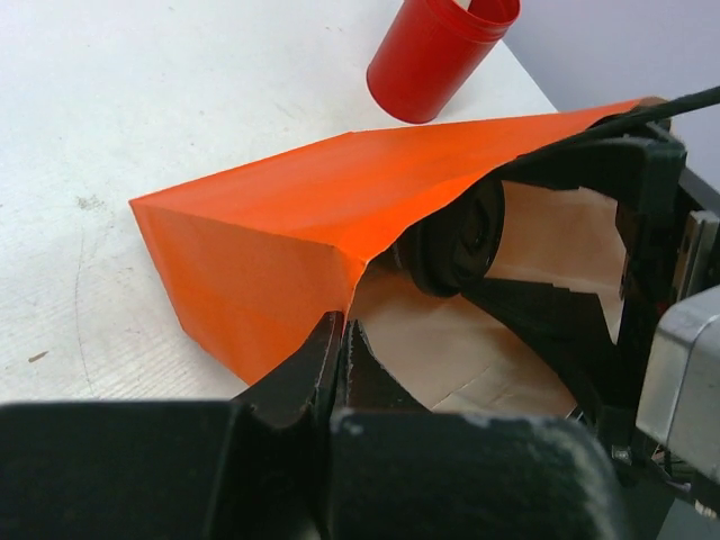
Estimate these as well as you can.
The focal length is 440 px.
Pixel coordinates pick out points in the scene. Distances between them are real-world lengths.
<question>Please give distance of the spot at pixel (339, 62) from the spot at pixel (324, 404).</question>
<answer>About 20.8 in apart.</answer>
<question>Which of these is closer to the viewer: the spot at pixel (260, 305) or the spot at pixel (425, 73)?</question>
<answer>I'd say the spot at pixel (260, 305).</answer>
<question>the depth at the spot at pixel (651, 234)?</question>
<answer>The camera is 7.1 in from the spot at pixel (651, 234).</answer>
